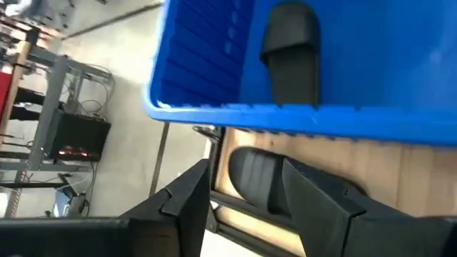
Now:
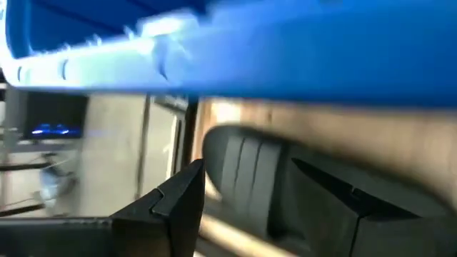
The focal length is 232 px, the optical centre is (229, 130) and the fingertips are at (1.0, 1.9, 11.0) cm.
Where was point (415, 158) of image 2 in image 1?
[351, 168]
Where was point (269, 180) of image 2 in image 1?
[269, 181]
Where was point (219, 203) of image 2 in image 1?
[237, 198]
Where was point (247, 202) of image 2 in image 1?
[255, 196]
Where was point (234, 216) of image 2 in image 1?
[247, 206]
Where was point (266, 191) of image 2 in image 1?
[267, 188]
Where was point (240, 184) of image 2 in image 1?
[251, 184]
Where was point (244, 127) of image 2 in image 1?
[256, 148]
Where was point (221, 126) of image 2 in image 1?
[241, 147]
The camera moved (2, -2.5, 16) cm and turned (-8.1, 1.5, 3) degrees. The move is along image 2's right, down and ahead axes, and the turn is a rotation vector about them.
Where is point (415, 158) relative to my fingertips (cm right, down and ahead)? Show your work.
Match in image 1: (351, 168)
Lens distortion: small
Without the rotation = (351, 168) rotated by (8.1, -1.5, -3) degrees = (343, 129)
Parallax in x = 343 - 415 = -72 px
Pixels from centre = 343 - 229 = 114 px
Depth = (focal length * move right - pixels from centre * move ahead) / parallax = (232 * 2 - 114 * 16) / (-72) = (464 - 1824) / (-72) = -1360 / (-72) = 18.9 cm
Right of the camera = (x - centre x) * depth / focal length = (415 - 229) * 18.9 / 232 = 15.2 cm
Down from the camera = (y - centre y) * depth / focal length = (158 - 130) * 18.9 / 232 = 2.3 cm
From the fingertips = (right, down, depth) - fingertips = (15.2, 2.3, 18.9) - (1.0, 1.9, 11.0) = (14.2, 0.4, 7.9) cm
Between the fingers? no
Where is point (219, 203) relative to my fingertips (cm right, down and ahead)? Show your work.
Match in image 1: (237, 198)
Lens distortion: small
Without the rotation = (237, 198) rotated by (8.1, -1.5, -3) degrees = (233, 163)
Parallax in y = 163 - 203 = -40 px
Pixels from centre = 163 - 130 = 33 px
Depth = (focal length * move down - pixels from centre * move ahead) / parallax = (232 * (-2.5) - 33 * 16) / (-40) = (-580 - 528) / (-40) = -1108 / (-40) = 27.7 cm
Right of the camera = (x - centre x) * depth / focal length = (219 - 229) * 27.7 / 232 = -1.2 cm
Down from the camera = (y - centre y) * depth / focal length = (203 - 130) * 27.7 / 232 = 8.7 cm
From the fingertips = (right, down, depth) - fingertips = (-1.2, 8.7, 27.7) - (1.0, 1.9, 11.0) = (-2.2, 6.8, 16.7) cm
Between the fingers? no
